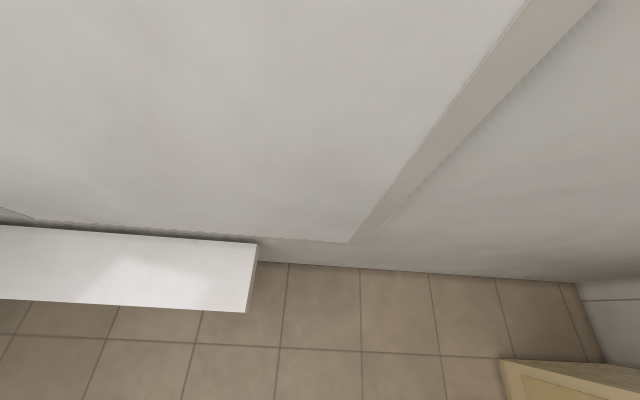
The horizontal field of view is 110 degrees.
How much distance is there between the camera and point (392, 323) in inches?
46.49

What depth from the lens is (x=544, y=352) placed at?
3.882 ft

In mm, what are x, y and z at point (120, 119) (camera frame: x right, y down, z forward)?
(-264, -107, 300)

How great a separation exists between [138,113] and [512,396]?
1.707 meters

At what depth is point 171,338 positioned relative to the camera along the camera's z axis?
3.516ft

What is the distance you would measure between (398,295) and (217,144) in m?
1.237

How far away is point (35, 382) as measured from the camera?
964mm

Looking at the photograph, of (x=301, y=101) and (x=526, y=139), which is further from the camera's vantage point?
(x=526, y=139)

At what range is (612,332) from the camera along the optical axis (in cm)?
117.3

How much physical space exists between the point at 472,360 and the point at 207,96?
1.559 m

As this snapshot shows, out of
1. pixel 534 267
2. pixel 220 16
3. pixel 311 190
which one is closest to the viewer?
pixel 220 16

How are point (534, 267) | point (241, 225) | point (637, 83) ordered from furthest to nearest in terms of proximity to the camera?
1. point (534, 267)
2. point (241, 225)
3. point (637, 83)

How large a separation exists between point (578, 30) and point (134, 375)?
161.0 centimetres

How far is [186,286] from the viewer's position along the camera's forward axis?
0.760 meters

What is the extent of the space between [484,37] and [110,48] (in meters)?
0.339

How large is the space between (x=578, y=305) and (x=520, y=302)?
35.4 centimetres

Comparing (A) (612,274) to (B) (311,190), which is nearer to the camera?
(B) (311,190)

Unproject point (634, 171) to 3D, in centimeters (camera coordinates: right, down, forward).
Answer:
(51.3, -4.7, 37.0)

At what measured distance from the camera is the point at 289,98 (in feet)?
0.840

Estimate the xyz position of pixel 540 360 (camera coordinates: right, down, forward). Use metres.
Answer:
(1.134, 0.825, 1.165)

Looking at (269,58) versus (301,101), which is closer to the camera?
(269,58)

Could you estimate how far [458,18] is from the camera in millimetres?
179

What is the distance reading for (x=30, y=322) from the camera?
1.052 m
